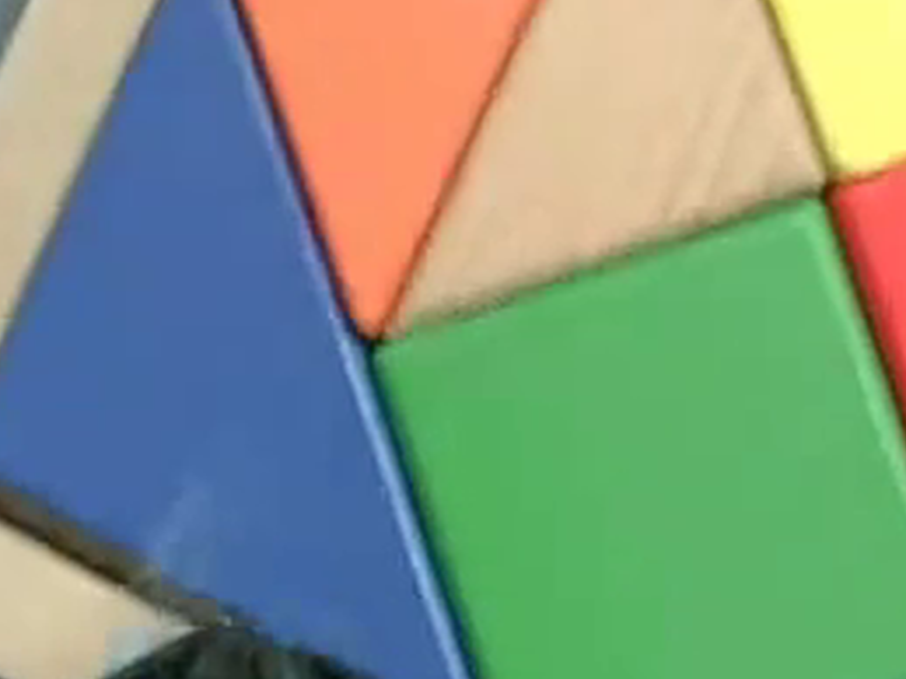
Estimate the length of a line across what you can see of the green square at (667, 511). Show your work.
Actual size ≈ 3.4 cm
Opposite edges: (450, 586), (900, 433)
Size in pixels = √((900 - 450)² + (586 - 433)²) = 475 px
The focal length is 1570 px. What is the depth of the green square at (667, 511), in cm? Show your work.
Distance from the camera = focal length · actual size / size in pixels = 1570 · 3.4 / 475 = 11.2 cm
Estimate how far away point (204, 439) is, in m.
0.121
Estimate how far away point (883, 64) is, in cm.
11.3
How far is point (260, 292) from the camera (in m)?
0.120
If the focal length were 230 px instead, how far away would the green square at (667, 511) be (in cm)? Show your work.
Distance from the camera = focal length · actual size / size in pixels = 230 · 3.4 / 475 = 1.6 cm
